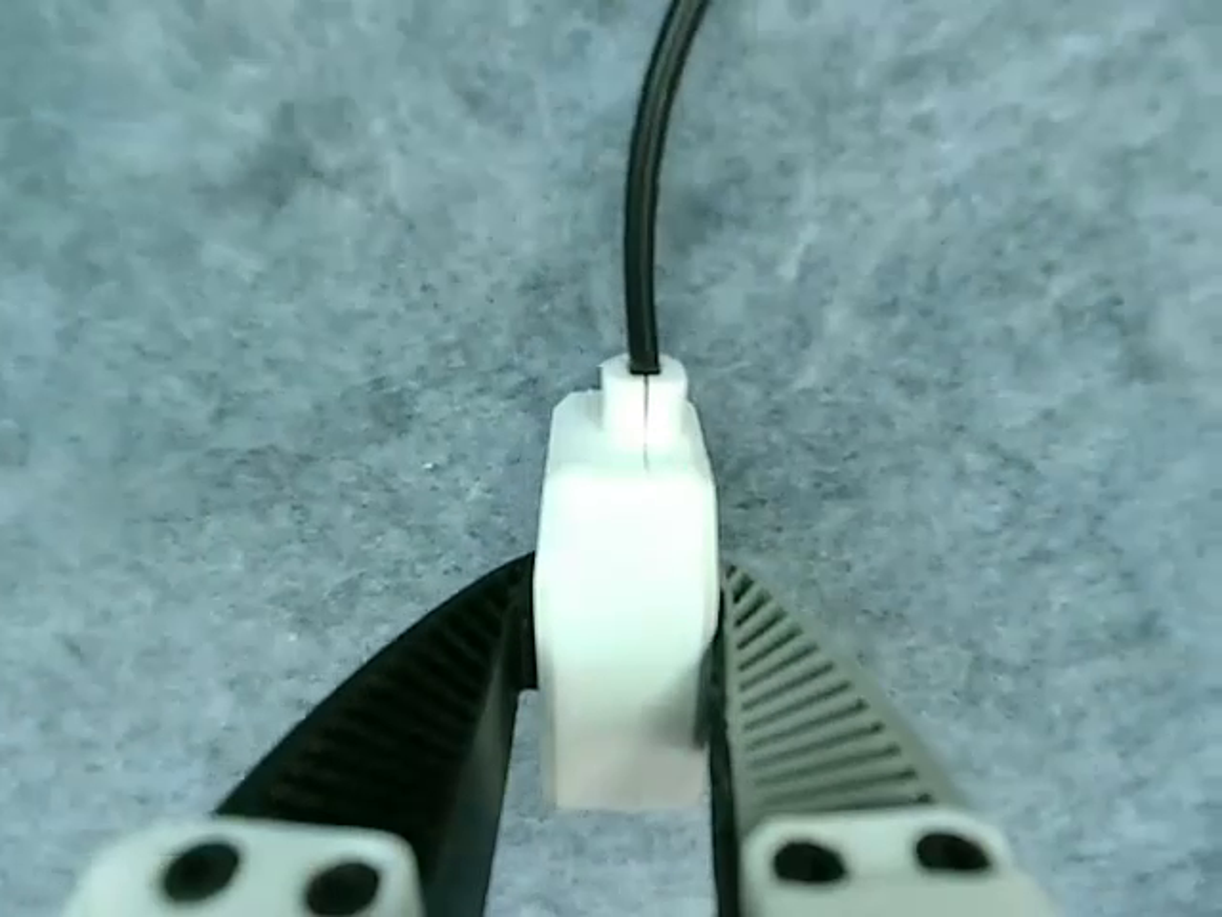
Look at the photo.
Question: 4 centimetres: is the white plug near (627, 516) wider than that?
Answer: no

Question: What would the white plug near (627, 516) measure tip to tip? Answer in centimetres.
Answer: 6.0

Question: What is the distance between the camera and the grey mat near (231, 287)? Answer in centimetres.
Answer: 10.2

